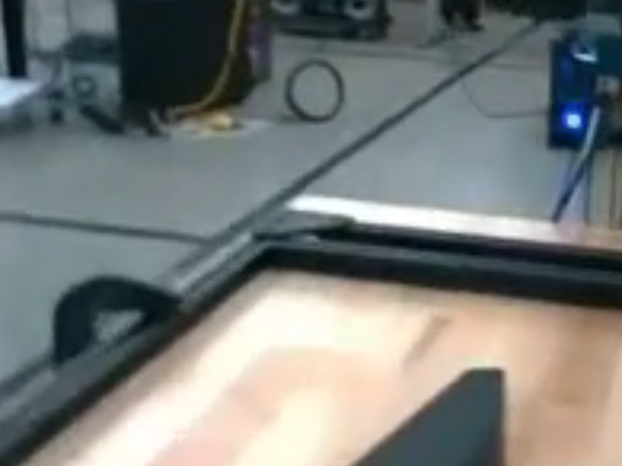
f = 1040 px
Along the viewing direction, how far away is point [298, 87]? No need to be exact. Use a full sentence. The camera is separated from point [298, 87] by 522 cm.
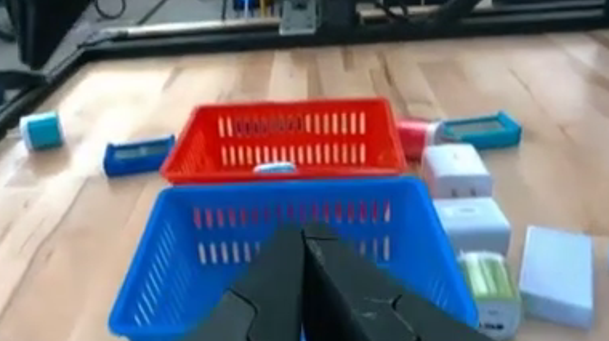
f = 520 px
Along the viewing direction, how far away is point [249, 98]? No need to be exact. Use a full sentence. The camera is separated from point [249, 98] by 57 cm.
